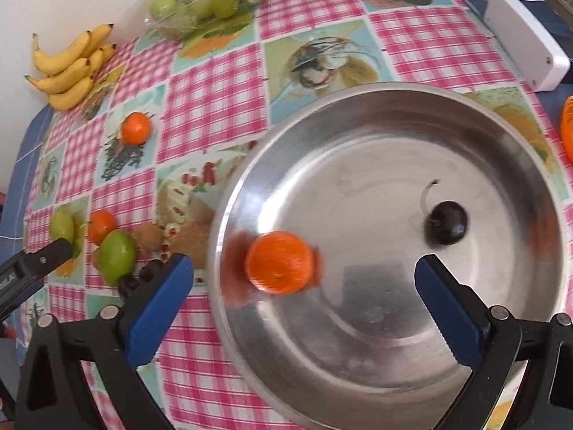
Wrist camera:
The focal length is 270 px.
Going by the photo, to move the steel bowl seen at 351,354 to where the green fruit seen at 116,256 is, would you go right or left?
Left.
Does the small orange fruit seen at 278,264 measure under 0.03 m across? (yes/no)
No.
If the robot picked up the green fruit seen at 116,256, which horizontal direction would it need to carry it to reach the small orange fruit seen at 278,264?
Right.
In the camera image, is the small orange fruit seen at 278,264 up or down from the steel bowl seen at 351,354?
Up.
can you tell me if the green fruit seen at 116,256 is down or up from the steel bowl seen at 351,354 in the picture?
Up.
